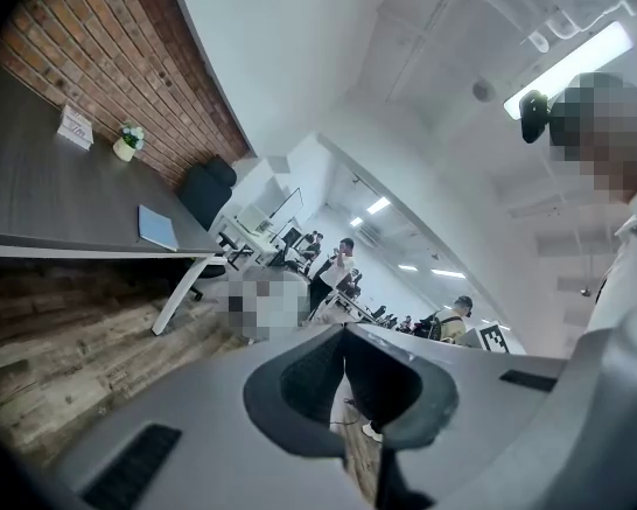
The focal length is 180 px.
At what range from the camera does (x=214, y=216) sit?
1.541 metres

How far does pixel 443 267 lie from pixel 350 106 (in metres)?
4.648

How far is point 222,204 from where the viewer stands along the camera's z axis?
61.92 inches

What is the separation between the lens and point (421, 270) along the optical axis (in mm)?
4925

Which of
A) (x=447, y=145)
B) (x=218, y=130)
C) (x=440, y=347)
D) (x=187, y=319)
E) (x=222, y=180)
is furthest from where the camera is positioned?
(x=447, y=145)

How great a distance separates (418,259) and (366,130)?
4384 mm

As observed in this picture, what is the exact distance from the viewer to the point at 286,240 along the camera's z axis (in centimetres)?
405.3

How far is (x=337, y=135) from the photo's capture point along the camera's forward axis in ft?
5.703

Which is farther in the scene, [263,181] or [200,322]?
[263,181]

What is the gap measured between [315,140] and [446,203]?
1.781 meters

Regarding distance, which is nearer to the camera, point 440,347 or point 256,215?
point 440,347

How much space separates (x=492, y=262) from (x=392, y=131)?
2260 mm

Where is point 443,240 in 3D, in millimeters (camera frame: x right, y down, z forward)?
(1465, -145, 1758)

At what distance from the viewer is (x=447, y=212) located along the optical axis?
176.0 centimetres

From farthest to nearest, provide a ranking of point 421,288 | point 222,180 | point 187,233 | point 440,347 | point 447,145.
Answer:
point 421,288
point 447,145
point 222,180
point 187,233
point 440,347

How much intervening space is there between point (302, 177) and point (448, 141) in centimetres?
249.9

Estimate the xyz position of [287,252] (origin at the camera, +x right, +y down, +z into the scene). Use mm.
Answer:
(-664, -47, 3778)

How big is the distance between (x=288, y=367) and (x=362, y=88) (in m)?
2.900

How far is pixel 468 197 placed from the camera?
176.5 cm

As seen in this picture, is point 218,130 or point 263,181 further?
point 263,181

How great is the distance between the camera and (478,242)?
69.72 inches

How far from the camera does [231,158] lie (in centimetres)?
149.9

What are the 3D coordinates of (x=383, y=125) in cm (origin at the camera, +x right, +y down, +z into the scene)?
(76.8, -159.5, 174.0)
